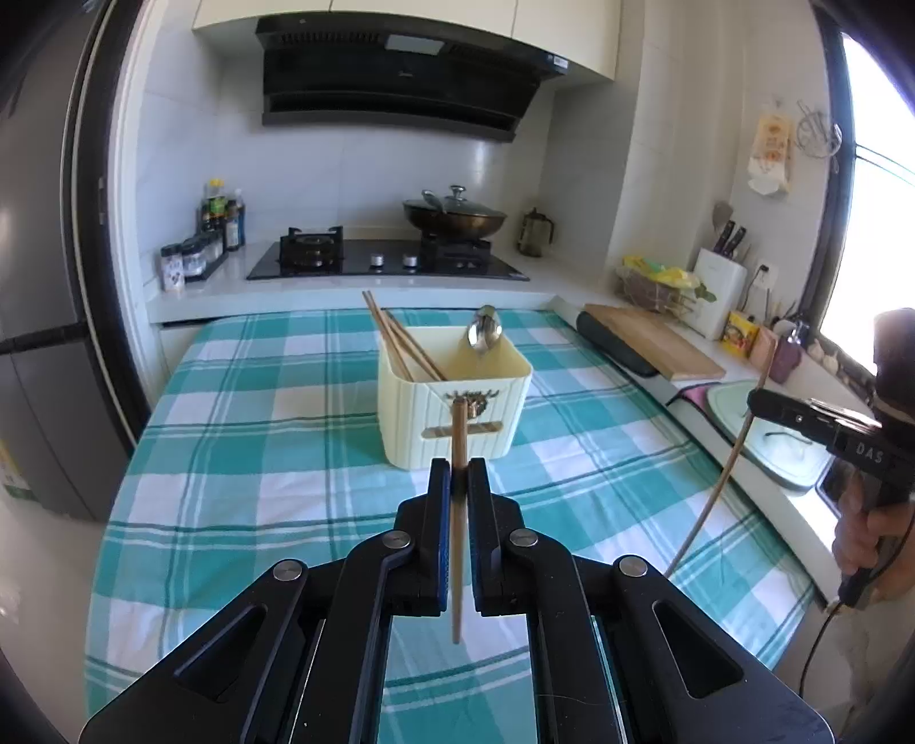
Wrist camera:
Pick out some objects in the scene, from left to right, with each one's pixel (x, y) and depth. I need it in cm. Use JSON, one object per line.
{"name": "spice jar", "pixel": [171, 260], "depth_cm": 57.9}
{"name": "spice jar", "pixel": [192, 249], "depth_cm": 64.6}
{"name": "spice jar", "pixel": [212, 240], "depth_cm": 75.4}
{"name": "black gas stove", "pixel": [297, 253], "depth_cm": 84.2}
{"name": "cream plastic basket", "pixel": [414, 418], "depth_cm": 35.9}
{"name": "metal spoon", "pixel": [484, 332], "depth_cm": 45.6}
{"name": "glass kettle", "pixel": [537, 232], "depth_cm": 124.0}
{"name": "wooden cutting board", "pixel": [644, 332], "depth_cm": 69.8}
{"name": "white knife block", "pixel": [723, 277], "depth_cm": 75.1}

